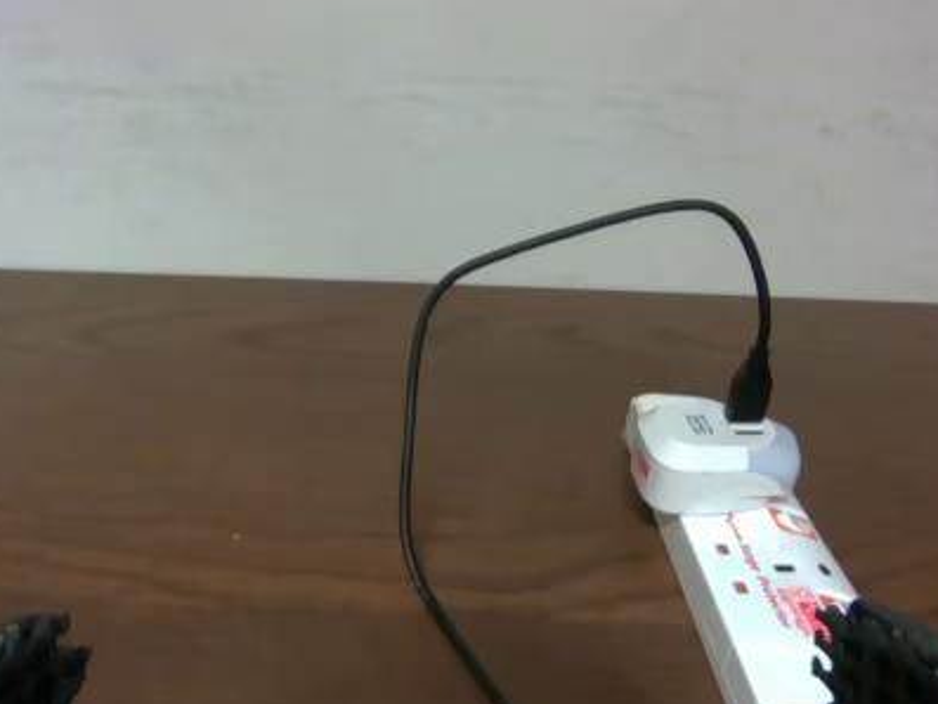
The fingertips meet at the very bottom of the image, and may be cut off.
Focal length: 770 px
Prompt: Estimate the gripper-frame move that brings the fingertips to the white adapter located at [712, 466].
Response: Right: 12.2 centimeters; down: 9.3 centimeters; forward: 22.1 centimeters.

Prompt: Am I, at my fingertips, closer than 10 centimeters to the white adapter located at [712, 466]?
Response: No.

